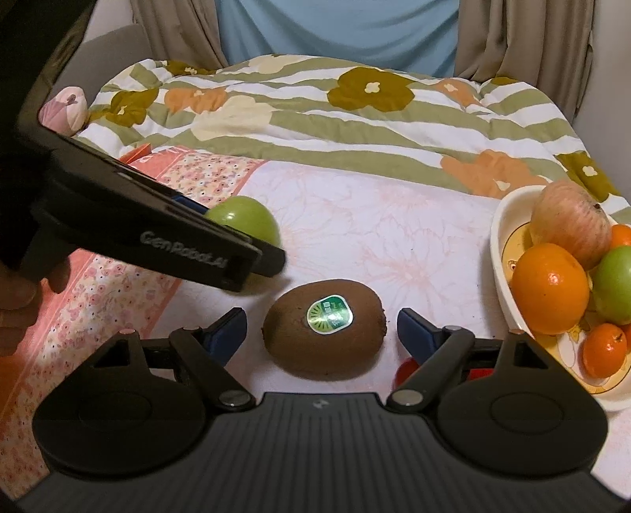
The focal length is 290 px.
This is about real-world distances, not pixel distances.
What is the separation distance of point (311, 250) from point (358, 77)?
798mm

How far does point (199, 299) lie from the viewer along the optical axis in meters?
0.186

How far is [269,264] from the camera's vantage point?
0.153 metres

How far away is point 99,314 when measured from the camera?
174 millimetres

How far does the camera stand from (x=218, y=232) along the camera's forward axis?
0.101 m

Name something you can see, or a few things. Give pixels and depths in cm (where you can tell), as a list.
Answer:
- cream bowl (501, 253)
- small red fruit (406, 371)
- brown kiwi (324, 334): 13.2 cm

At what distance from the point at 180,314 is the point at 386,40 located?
1383 mm

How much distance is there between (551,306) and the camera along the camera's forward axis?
12.4 cm

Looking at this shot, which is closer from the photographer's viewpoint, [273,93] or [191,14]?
[273,93]

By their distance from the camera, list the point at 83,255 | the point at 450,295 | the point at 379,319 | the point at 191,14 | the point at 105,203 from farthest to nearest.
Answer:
the point at 191,14
the point at 83,255
the point at 450,295
the point at 379,319
the point at 105,203

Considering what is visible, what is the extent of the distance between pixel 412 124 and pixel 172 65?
3.593 feet

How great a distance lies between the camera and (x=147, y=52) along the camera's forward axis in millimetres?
1062

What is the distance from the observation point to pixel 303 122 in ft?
2.230

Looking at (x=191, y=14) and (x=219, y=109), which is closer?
(x=219, y=109)

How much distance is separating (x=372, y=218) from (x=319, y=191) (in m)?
0.055

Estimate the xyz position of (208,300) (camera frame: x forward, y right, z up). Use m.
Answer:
(0.185, -0.074, -0.037)

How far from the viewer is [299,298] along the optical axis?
14.3 centimetres

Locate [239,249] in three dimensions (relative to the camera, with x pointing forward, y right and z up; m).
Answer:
(0.102, -0.028, -0.001)
